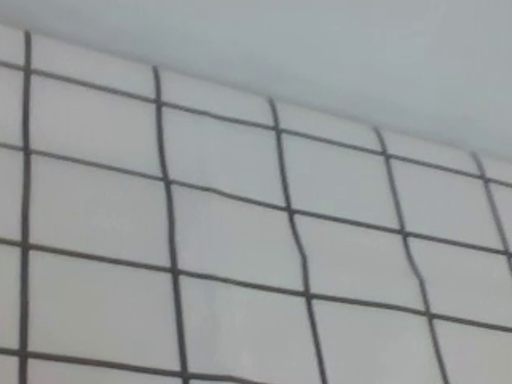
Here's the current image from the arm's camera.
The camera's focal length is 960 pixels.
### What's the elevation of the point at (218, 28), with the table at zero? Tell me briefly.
It's 2.7 centimeters up.

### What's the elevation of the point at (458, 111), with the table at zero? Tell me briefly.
Its height is 2.0 centimeters.

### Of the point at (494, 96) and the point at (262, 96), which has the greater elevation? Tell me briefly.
It's the point at (494, 96).

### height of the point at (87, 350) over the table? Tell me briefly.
It's 0.0 centimeters up.

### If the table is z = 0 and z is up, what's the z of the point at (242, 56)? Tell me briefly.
Its height is 1.8 centimeters.

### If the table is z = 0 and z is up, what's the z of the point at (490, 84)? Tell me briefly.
It's 3.7 centimeters up.

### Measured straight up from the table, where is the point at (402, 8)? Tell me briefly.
It's 5.8 centimeters up.

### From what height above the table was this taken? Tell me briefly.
It's 22.6 centimeters up.

